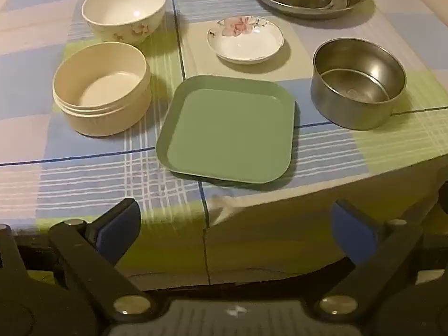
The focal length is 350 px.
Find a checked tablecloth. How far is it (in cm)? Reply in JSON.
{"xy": [9, 150], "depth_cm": 36.7}
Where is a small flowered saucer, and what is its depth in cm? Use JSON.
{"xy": [246, 40], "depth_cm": 49.8}
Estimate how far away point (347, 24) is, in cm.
53.1
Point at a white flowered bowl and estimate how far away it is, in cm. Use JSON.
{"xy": [124, 11], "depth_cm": 50.9}
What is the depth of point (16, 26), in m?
0.54
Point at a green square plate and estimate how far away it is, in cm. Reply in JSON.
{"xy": [228, 131], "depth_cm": 38.8}
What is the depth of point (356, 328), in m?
0.05
